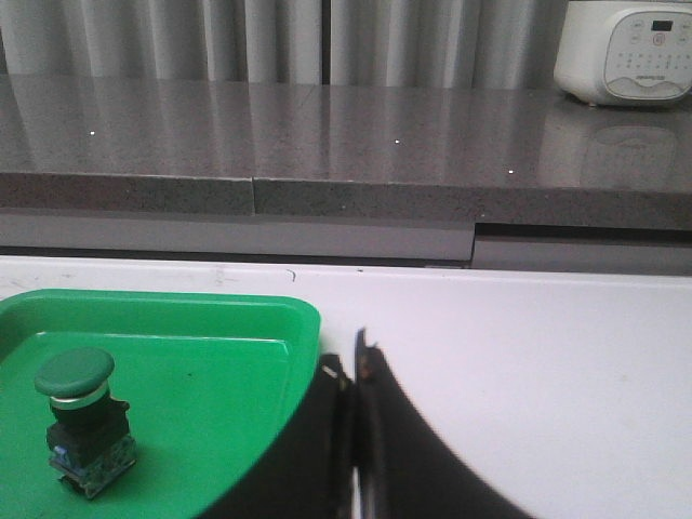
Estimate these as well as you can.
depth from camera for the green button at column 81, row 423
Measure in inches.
11.2 inches
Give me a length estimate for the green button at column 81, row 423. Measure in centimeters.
8.2 centimeters
